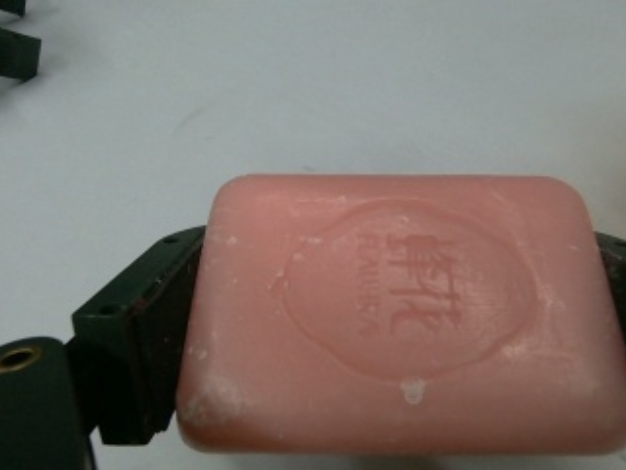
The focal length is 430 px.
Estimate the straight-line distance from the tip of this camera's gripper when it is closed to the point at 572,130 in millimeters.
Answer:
117

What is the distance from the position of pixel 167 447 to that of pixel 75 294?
7.0 centimetres

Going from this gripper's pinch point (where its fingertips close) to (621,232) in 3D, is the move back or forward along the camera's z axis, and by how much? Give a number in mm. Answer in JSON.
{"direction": "forward", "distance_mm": 29}

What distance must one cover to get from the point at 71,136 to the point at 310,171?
4.87 inches

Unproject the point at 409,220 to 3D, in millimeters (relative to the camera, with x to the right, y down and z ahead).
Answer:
(18, -3, 77)

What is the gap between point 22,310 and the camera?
0.17m

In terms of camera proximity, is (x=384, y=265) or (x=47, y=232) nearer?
(x=384, y=265)

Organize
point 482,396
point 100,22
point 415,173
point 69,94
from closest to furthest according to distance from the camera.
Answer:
point 482,396 → point 415,173 → point 69,94 → point 100,22

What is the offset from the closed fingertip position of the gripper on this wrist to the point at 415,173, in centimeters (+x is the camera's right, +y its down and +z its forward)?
(2.2, -3.1, 5.9)

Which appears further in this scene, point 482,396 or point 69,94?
point 69,94

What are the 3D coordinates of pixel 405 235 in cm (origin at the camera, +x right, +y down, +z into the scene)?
(1.7, 0.0, 7.6)

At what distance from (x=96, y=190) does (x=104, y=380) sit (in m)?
0.15

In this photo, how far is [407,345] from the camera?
0.07 metres

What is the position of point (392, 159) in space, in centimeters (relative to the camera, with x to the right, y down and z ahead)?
(3.3, -3.1, 17.5)

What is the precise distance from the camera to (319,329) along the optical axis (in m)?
0.07

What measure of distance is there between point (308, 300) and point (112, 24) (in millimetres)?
274

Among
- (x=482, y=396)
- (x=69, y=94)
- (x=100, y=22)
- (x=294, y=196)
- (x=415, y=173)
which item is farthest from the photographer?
(x=100, y=22)

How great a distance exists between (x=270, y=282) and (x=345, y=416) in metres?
0.03

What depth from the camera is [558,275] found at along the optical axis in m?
0.07

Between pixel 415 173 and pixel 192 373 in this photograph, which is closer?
pixel 192 373

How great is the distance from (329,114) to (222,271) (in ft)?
0.45

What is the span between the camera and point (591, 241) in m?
0.07

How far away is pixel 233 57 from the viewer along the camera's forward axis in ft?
0.77

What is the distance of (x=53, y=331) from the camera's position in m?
0.16

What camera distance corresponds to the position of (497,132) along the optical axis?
0.570ft

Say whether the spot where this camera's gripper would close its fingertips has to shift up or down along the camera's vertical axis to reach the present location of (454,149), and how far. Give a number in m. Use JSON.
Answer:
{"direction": "up", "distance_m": 0.042}

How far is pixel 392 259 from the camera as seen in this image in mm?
74
